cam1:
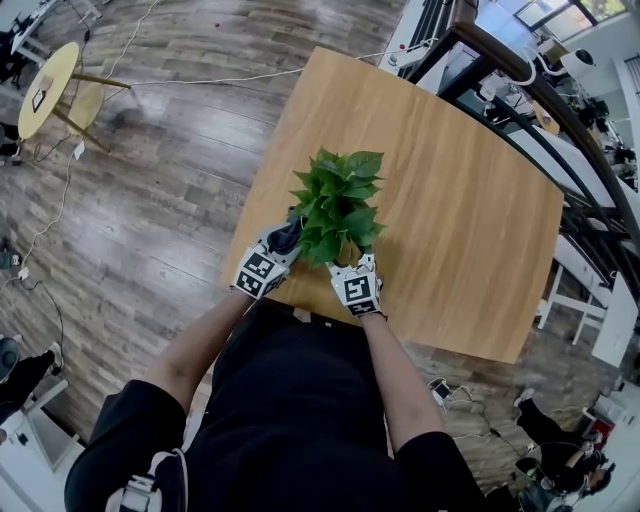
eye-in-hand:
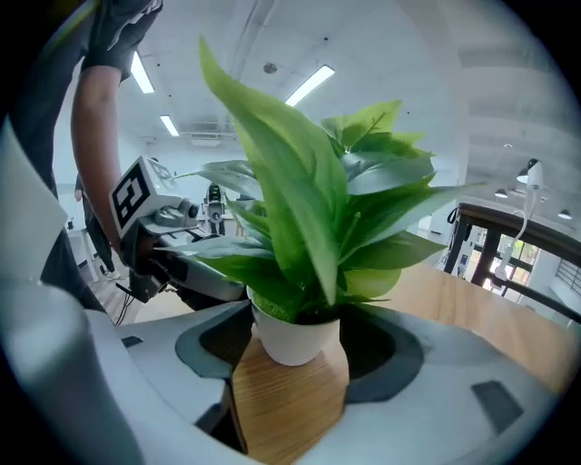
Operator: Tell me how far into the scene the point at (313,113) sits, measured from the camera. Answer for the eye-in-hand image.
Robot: 3.23 metres
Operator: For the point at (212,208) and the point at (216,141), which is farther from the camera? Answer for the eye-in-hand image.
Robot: the point at (216,141)
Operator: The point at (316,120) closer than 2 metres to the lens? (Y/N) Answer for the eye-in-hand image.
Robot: N
